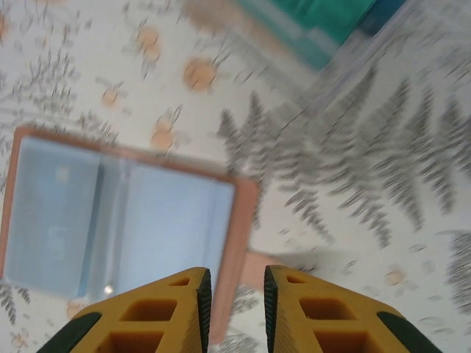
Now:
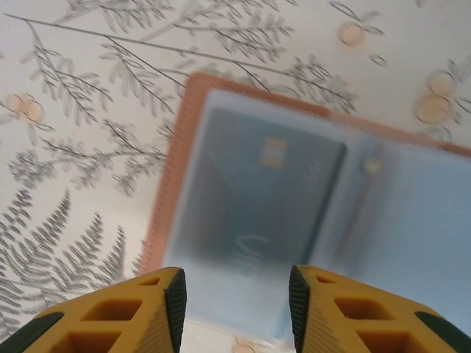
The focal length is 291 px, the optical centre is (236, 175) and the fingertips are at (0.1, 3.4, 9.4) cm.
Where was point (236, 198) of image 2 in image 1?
[44, 204]
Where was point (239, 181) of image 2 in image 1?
[45, 193]
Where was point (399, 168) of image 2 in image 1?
[139, 179]
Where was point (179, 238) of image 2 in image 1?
[14, 233]
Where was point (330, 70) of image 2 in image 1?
[101, 118]
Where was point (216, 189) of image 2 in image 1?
[32, 199]
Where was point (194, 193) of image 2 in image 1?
[20, 202]
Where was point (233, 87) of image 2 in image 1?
[40, 134]
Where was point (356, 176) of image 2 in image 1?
[114, 186]
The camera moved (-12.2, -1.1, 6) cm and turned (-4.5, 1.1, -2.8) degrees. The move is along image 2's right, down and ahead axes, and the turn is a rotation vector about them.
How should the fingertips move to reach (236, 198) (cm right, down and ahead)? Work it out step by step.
Same point in image 1: (44, 204)
Lens distortion: small
Corrected for the turn = (44, 204) rotated by (4.5, -1.1, 2.8) degrees = (36, 172)
Shift in x = 36 − 236 = -200 px
Pixels from centre = 36 − 236 = -200 px
Depth = (focal length × move right − pixels from centre × move ahead) / shift = (291 × (-12.2) − (-200) × 6) / (-200) = (-3550.2 − (-1200)) / (-200) = -2350.2 / (-200) = 11.8 cm
Right of the camera = (x − centre x) × depth / focal length = (236 − 236) × 11.8 / 291 = 0.0 cm
Down from the camera = (y − centre y) × depth / focal length = (198 − 175) × 11.8 / 291 = 0.9 cm
Offset = (right, down, depth) − fingertips = (0.0, 0.9, 11.8) − (0.1, 3.4, 9.4) = (-0.1, -2.5, 2.4) cm
If I closed now, would that point be between the fingertips? no
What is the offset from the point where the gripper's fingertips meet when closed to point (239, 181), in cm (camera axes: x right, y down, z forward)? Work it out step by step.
Same point in image 1: (45, 193)
Lens distortion: small
Corrected for the turn = (45, 193) rotated by (4.5, -1.1, 2.8) degrees = (37, 161)
Shift in x = 37 − 239 = -202 px
Pixels from centre = 37 − 236 = -199 px
Depth = (focal length × move right − pixels from centre × move ahead) / shift = (291 × (-12.2) − (-199) × 6) / (-202) = (-3550.2 − (-1194)) / (-202) = -2356.2 / (-202) = 11.7 cm
Right of the camera = (x − centre x) × depth / focal length = (239 − 236) × 11.7 / 291 = 0.1 cm
Down from the camera = (y − centre y) × depth / focal length = (181 − 175) × 11.7 / 291 = 0.2 cm
Offset = (right, down, depth) − fingertips = (0.1, 0.2, 11.7) − (0.1, 3.4, 9.4) = (0.0, -3.2, 2.3) cm
If I closed now, would that point be between the fingertips? no
